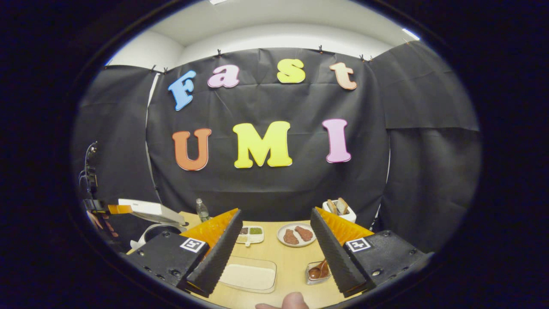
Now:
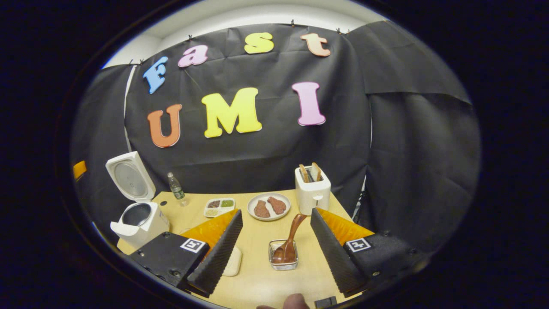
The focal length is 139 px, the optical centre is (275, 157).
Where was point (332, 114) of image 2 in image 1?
[356, 151]
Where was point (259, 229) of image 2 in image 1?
[289, 254]
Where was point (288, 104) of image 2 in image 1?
[318, 141]
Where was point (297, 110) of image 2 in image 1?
[326, 148]
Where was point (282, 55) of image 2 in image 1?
[313, 87]
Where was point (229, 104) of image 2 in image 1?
[261, 136]
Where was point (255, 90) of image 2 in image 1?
[288, 124]
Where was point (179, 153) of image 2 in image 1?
[206, 178]
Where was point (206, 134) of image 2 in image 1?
[236, 165]
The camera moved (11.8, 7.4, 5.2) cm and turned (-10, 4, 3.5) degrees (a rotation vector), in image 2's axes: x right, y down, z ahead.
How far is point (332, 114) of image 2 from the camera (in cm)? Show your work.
Same point in image 1: (356, 151)
Lens distortion: too large to triangulate
Depth: about 76.6 cm
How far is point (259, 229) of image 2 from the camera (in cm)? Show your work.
Same point in image 1: (289, 254)
Lens distortion: too large to triangulate
Depth: about 46.6 cm
